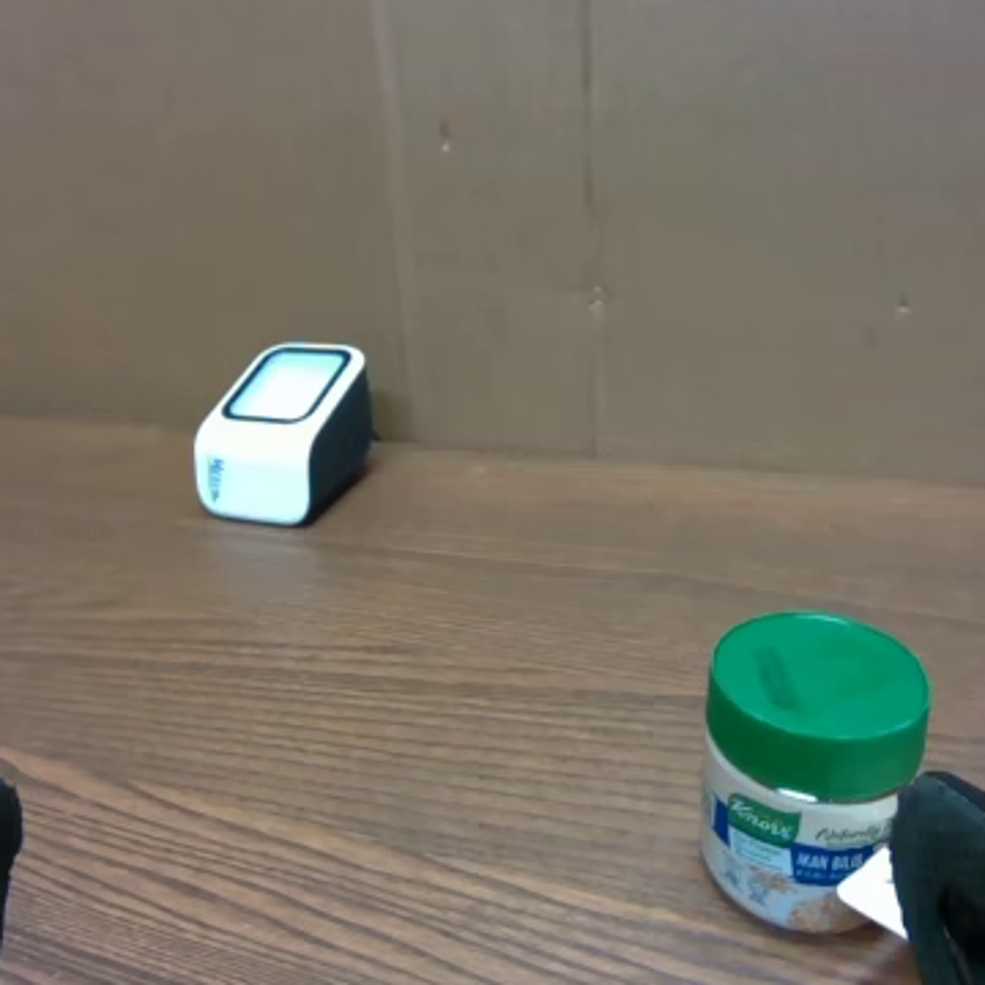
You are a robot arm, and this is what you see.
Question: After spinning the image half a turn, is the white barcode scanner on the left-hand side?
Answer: no

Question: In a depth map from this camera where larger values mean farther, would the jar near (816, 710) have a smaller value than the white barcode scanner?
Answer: yes

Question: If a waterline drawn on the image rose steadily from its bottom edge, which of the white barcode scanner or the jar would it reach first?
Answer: the jar

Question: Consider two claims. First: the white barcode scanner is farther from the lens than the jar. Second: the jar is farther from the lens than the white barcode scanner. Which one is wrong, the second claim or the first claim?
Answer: the second claim

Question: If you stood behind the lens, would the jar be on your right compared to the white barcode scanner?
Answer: yes

